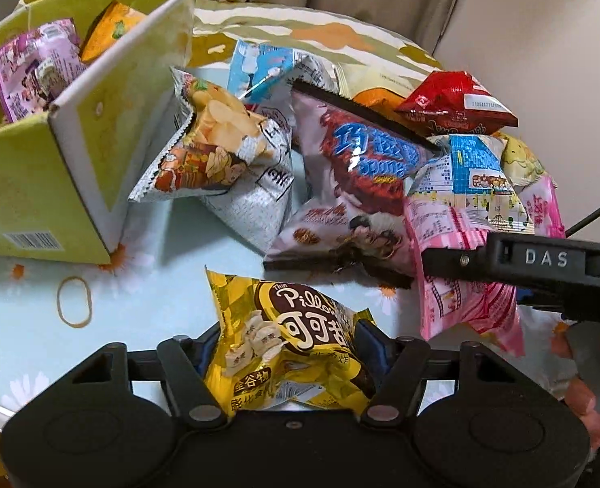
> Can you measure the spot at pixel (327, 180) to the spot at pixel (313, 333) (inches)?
Approx. 3.7 in
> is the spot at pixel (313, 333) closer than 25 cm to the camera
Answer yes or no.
Yes
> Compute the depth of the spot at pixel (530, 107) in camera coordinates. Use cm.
Approx. 68.5 cm
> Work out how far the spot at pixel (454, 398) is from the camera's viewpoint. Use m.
Approx. 0.059 m
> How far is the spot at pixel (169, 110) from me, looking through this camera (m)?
Approx. 0.256 m
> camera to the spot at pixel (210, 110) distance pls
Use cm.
Approx. 15.5 cm
